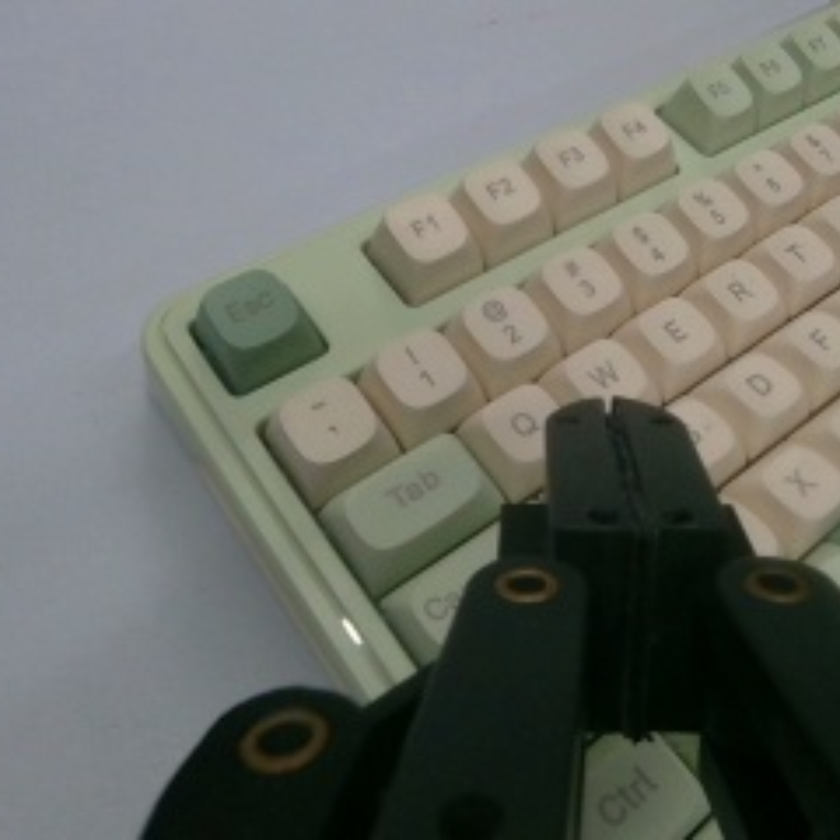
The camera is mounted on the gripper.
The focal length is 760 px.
Prompt: Report the depth value at the green Esc key. [metres]
Response: around 0.134 metres

Prompt: how wide the green Esc key is (metres)?
Response: around 0.020 metres

